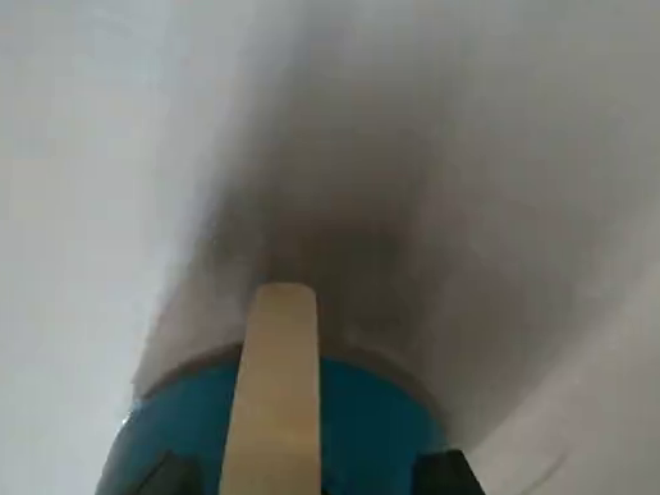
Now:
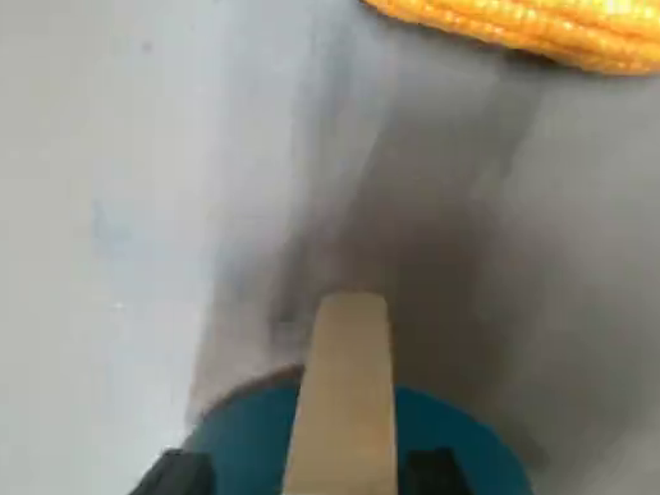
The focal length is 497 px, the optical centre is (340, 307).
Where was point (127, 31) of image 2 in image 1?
out of view
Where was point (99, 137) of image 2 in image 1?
out of view
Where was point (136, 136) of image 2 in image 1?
out of view
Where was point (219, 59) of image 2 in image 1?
out of view
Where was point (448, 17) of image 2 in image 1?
out of view
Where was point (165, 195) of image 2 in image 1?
out of view
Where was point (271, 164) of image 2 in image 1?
out of view
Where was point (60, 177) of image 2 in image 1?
out of view
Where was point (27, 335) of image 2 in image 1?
out of view
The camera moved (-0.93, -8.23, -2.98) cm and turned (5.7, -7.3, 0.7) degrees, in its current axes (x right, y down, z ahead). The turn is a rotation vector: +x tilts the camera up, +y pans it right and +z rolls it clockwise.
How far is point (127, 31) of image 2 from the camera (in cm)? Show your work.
Match in image 1: out of view, so can't triangulate
Depth ≈ 19.4 cm
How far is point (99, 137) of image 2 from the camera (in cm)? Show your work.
Match in image 1: out of view, so can't triangulate
Depth ≈ 21.5 cm
